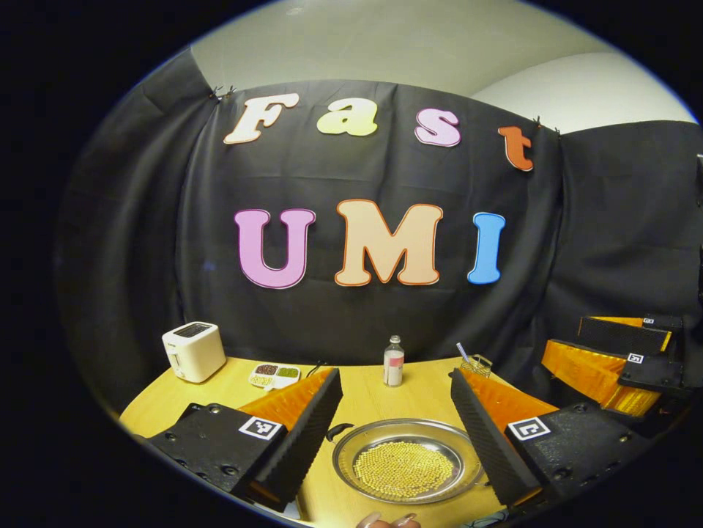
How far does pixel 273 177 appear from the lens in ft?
2.418

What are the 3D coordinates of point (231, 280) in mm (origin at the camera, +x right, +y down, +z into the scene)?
(-451, 64, 785)

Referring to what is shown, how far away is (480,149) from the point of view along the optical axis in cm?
68.0

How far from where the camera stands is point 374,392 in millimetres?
568

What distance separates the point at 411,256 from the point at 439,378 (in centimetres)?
45.7

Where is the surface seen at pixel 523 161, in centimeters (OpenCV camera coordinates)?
(64.7, -47.6, 65.3)

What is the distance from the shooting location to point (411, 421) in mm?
354

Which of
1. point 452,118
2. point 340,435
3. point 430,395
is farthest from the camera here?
point 452,118

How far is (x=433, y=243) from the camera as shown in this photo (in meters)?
0.706

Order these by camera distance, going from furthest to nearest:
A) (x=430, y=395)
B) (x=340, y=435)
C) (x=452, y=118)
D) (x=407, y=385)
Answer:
(x=452, y=118)
(x=407, y=385)
(x=430, y=395)
(x=340, y=435)

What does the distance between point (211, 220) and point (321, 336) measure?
24.99 inches

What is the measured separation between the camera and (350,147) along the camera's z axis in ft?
2.323

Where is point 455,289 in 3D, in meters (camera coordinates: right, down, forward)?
(0.342, 0.096, 0.718)

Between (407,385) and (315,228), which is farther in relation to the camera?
(315,228)

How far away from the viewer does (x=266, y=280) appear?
771mm

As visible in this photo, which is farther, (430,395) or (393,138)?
(393,138)

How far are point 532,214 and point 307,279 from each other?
0.862 meters

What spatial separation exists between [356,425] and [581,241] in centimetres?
97.6

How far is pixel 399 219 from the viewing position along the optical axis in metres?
0.716

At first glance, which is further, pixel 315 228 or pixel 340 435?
pixel 315 228

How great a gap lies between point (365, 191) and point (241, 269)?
525mm

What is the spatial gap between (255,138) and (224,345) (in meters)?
0.902

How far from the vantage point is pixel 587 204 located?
0.499 metres
